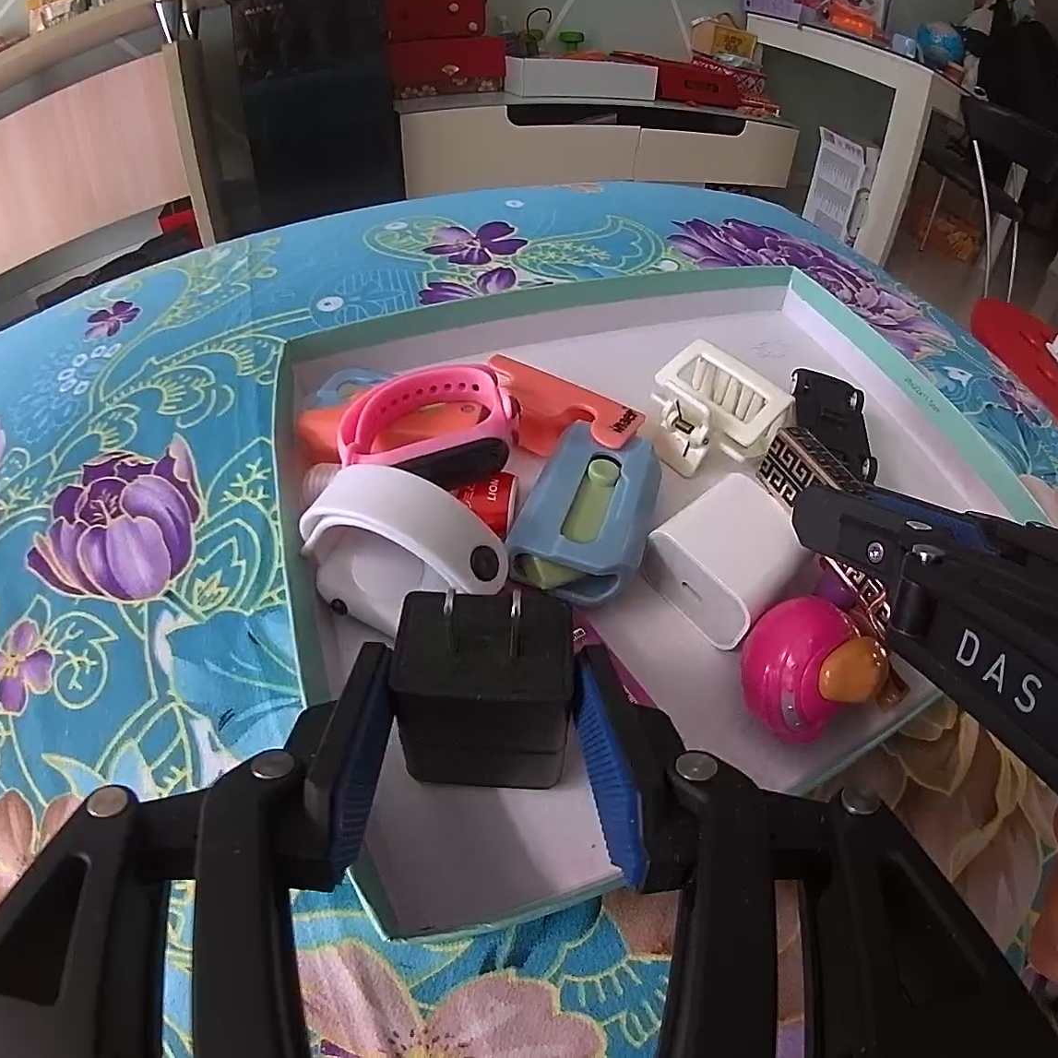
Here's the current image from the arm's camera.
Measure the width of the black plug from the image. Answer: 3.7 centimeters
